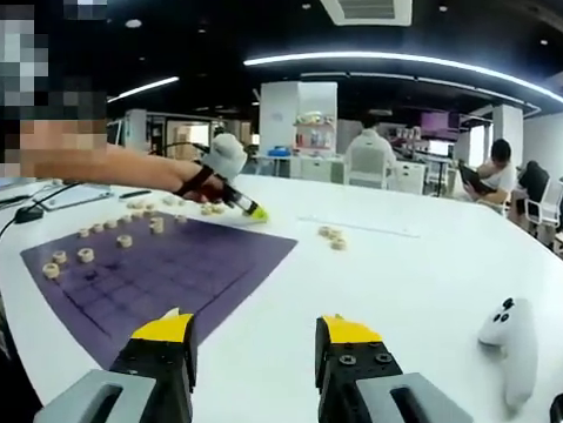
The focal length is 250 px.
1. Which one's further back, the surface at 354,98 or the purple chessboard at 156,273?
The surface at 354,98
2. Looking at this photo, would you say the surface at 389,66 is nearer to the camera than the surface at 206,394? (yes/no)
No
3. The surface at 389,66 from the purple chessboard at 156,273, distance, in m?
Approximately 5.08 metres
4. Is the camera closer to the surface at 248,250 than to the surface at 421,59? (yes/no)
Yes
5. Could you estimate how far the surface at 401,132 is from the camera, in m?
Approximately 4.93 metres
